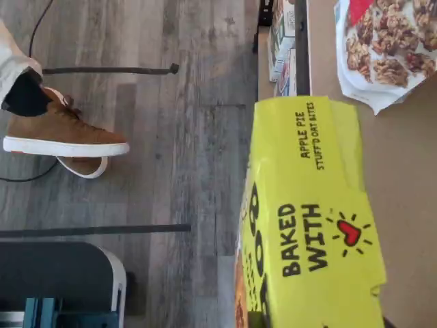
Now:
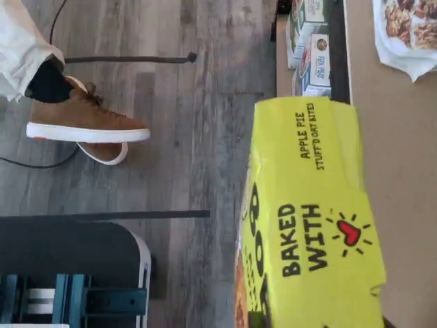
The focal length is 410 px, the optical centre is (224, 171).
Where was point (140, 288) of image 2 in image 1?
[113, 310]
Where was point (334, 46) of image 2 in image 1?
[299, 74]
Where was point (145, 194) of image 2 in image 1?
[125, 208]
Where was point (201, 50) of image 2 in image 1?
[183, 62]
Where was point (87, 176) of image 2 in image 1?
[65, 190]
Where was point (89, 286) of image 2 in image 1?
[60, 310]
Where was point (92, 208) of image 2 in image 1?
[71, 223]
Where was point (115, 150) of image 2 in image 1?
[94, 164]
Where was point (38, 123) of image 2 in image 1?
[15, 137]
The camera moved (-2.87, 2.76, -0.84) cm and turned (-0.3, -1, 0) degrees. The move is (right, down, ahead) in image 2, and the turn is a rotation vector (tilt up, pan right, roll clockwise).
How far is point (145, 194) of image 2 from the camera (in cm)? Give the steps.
Same point in image 1: (125, 208)
Lens distortion: small
Without the rotation = (125, 208) rotated by (0.3, 1, 0) degrees = (133, 206)
Parallax in x = 133 - 145 = -12 px
Pixels from centre = 133 - 224 = -91 px
Depth = (focal length * move right - pixels from centre * move ahead) / parallax = (410 * (-2.87) - (-91) * (-0.84)) / (-12) = (-1176.7 - 76.44) / (-12) = -1253.14 / (-12) = 104.4 cm
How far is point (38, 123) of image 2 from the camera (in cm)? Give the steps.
Same point in image 1: (15, 137)
Lens distortion: small
Without the rotation = (15, 137) rotated by (0.3, 1, 0) degrees = (24, 135)
Parallax in x = 24 - 38 = -14 px
Pixels from centre = 24 - 224 = -200 px
Depth = (focal length * move right - pixels from centre * move ahead) / parallax = (410 * (-2.87) - (-200) * (-0.84)) / (-14) = (-1176.7 - 168) / (-14) = -1344.7 / (-14) = 96.0 cm
